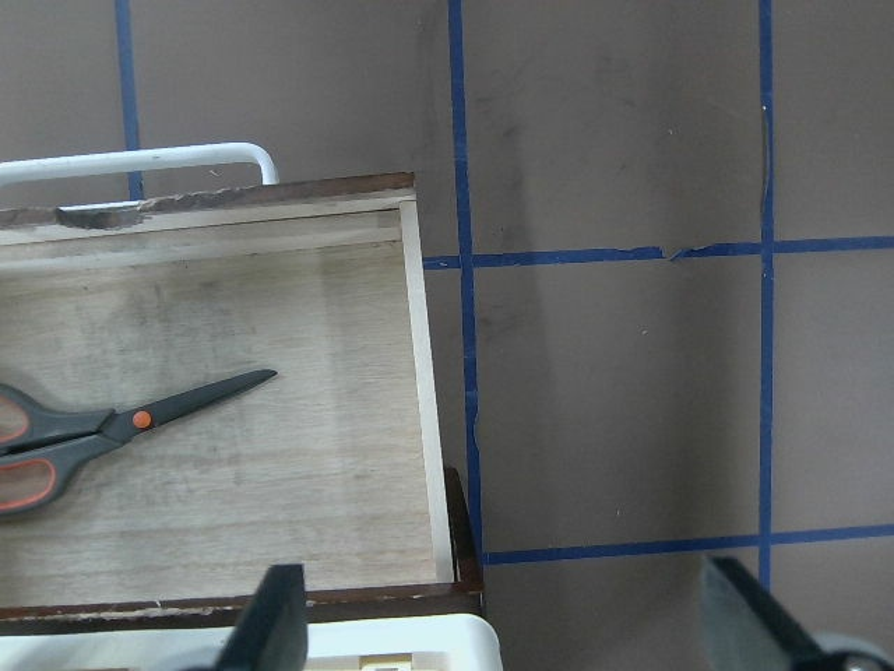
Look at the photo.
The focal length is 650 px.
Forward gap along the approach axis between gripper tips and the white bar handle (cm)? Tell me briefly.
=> 20.6 cm from the fingertips.
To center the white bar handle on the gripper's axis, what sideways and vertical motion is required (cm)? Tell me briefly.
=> Slide 13.4 cm to the left and 13.8 cm up.
